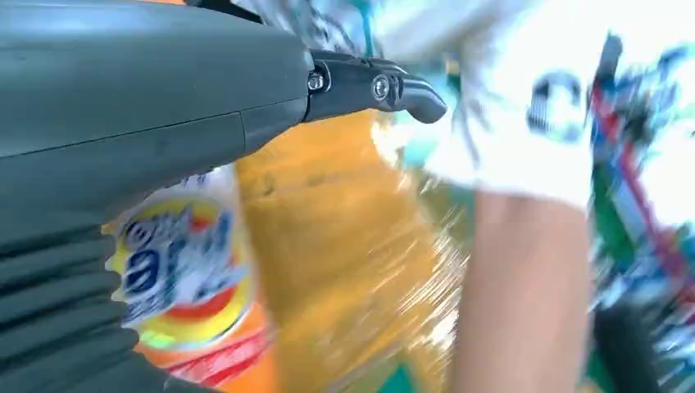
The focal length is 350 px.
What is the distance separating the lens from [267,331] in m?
0.225
